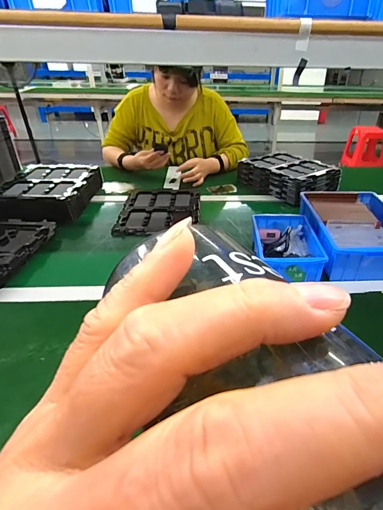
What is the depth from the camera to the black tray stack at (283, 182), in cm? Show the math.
Opposite edges: (237, 165), (336, 190)
Real size parallel to the image plane ≈ 35.6 cm
Size in pixels = √((336 - 237)² + (190 - 165)²) = 102 px
Focal length ≈ 320 px
Distance from the camera = focal length × real size / size in pixels = 320 × 35.6 / 102 = 111.7 cm
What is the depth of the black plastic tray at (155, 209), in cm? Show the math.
Opposite edges: (117, 216), (199, 214)
Real size parallel to the image plane ≈ 23.5 cm
Size in pixels = √((199 - 117)² + (216 - 214)²) = 82 px
Distance from the camera = focal length × real size / size in pixels = 320 × 23.5 / 82 = 91.7 cm
